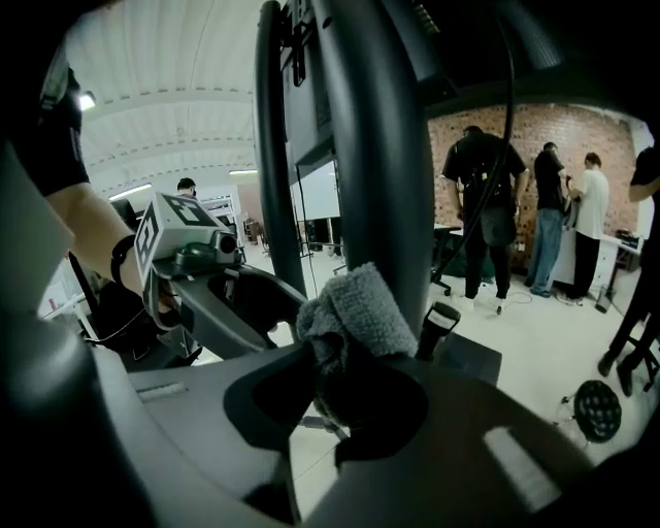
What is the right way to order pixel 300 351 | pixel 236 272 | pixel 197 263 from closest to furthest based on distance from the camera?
pixel 300 351 → pixel 197 263 → pixel 236 272

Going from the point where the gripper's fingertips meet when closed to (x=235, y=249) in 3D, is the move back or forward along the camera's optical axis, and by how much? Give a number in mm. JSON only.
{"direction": "forward", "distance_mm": 50}

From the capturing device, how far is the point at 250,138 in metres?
2.774

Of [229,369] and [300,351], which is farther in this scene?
[300,351]

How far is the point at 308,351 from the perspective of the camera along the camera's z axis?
9.3 cm

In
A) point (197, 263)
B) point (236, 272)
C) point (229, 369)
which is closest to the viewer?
point (229, 369)

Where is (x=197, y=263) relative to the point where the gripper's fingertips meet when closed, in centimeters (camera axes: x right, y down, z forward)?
(-11.3, -5.3, 1.0)

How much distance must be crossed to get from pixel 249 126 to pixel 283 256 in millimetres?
3738

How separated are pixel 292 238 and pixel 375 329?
0.200m

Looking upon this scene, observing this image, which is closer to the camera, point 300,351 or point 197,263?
point 300,351

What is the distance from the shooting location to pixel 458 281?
1666mm

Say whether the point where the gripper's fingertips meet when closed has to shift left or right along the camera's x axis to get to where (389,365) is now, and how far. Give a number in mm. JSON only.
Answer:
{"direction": "right", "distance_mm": 38}

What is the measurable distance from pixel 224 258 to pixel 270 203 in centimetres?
11.7

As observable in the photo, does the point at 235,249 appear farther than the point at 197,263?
Yes

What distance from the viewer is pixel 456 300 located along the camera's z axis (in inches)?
52.10

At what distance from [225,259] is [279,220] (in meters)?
0.111

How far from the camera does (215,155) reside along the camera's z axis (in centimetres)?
297.3

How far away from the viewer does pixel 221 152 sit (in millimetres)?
2869

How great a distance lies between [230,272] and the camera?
0.145 meters

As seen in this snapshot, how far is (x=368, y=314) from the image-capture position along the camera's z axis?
0.088 metres

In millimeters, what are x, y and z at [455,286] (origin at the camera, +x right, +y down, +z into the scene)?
(1501, 271, 1570)

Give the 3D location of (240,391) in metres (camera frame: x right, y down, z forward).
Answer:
(-0.035, 0.051, 0.047)

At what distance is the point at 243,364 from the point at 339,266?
2.723m

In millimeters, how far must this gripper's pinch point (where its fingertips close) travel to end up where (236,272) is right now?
109

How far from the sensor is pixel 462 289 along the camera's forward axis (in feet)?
4.860

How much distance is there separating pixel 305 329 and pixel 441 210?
9.143 ft

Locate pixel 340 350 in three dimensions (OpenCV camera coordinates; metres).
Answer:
(0.007, 0.056, 0.094)
